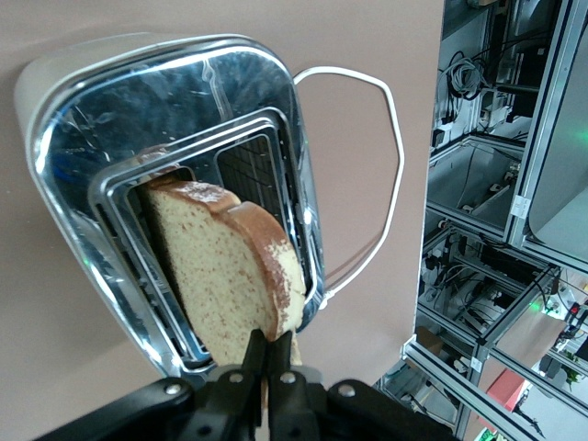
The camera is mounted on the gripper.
Operator: Find the distance between the spot at pixel (227, 62) and the camera. A rough figure will do. Tell me briefly.
Robot: 185 mm, roughly.
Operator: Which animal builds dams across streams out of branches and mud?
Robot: The beaver
Operator: Range to the bread seen at (220, 266)? A rough figure will do. Tell me briefly.
Robot: The camera is 160 mm from the bread seen at (220, 266).
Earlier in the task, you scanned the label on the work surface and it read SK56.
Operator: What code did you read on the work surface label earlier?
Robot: The label on the work surface read SK56.
Operator: How far into the scene is the spot at pixel (39, 372), counting from the camera? A rough figure will do. Tell me briefly.
Robot: Its depth is about 371 mm.
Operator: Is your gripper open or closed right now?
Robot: Closed, or nearly so
Operator: What's the depth to the toaster seen at (101, 110)? A rough figure will do. Tell me briefly.
Robot: The depth is 158 mm.
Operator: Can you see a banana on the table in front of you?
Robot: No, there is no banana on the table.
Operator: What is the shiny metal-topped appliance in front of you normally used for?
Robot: Toasting bread
